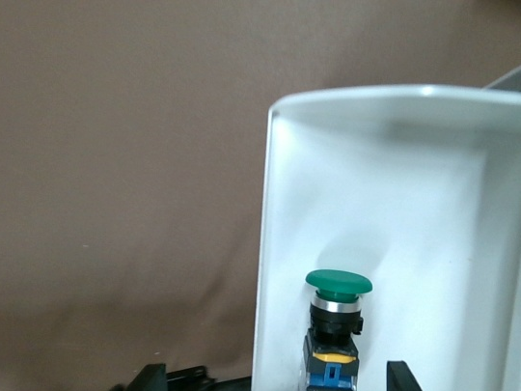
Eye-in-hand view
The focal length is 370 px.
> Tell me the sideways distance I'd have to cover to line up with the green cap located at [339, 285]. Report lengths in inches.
I'd say 1.2 inches to the right.
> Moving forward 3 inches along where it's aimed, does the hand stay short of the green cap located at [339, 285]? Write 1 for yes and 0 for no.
0
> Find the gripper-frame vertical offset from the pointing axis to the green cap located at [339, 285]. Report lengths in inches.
Shift 1.1 inches up.
